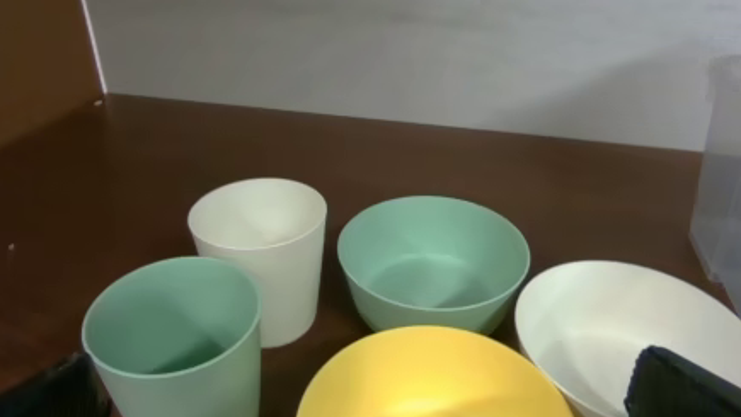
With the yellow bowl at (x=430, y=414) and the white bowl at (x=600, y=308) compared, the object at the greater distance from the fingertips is the white bowl.
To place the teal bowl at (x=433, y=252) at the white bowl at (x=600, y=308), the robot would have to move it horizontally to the right in the image.
